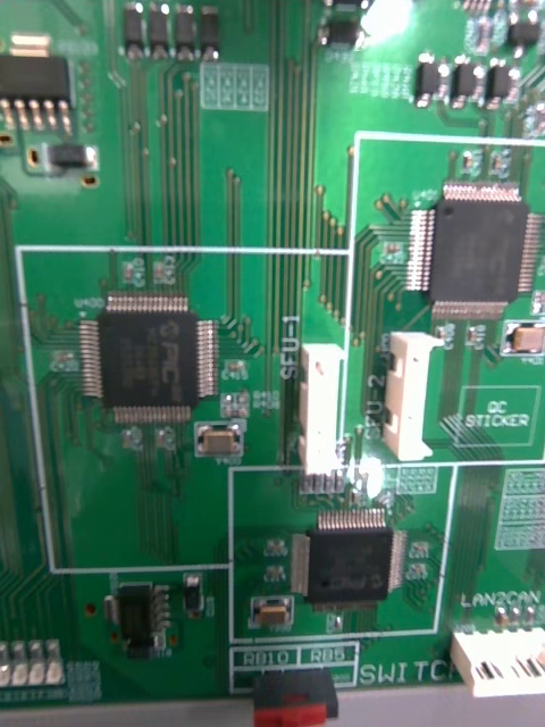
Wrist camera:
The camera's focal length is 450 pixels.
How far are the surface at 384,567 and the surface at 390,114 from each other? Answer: 50 mm
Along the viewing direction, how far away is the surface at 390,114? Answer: 43 mm
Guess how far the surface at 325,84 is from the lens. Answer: 42 mm
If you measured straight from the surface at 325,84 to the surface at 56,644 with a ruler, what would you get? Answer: 69 mm
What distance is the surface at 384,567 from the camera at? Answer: 53 mm
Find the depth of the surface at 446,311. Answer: 47 mm
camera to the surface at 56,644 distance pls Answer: 53 mm
